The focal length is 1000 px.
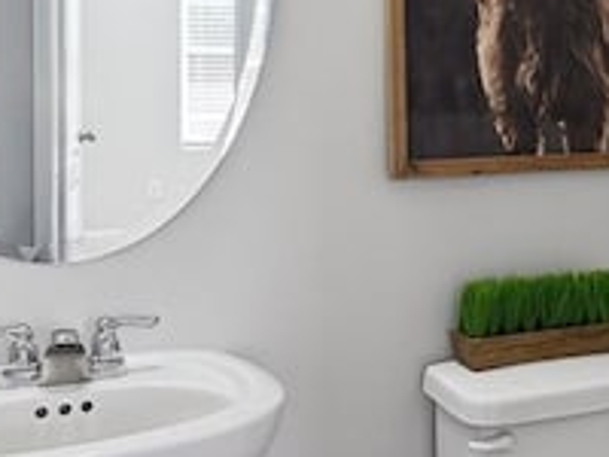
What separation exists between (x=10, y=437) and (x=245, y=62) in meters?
0.62

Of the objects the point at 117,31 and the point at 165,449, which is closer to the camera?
the point at 165,449

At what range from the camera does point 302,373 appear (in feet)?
5.59

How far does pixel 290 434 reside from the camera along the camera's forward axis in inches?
67.0

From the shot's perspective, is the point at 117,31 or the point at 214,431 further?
the point at 117,31

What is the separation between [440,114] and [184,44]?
431mm

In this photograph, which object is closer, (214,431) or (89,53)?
(214,431)

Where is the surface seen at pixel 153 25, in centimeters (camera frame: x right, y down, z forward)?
(-23, -32, 162)

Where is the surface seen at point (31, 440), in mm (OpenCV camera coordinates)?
(-350, 278, 1521)

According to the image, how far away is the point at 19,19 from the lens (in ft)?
5.19

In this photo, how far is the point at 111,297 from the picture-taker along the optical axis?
1614 millimetres

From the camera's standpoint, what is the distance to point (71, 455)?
4.16 feet

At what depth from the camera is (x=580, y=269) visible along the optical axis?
72.1 inches

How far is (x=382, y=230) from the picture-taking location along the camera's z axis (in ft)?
5.63

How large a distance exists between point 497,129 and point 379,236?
0.28 metres

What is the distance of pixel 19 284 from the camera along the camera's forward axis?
1.58 m

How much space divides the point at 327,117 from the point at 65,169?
395 millimetres

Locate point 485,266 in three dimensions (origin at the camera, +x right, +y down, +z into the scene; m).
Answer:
(0.32, 0.07, 1.78)

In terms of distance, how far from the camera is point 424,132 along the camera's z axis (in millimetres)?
1705

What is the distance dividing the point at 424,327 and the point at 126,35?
0.68m

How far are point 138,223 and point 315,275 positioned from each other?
0.29 meters
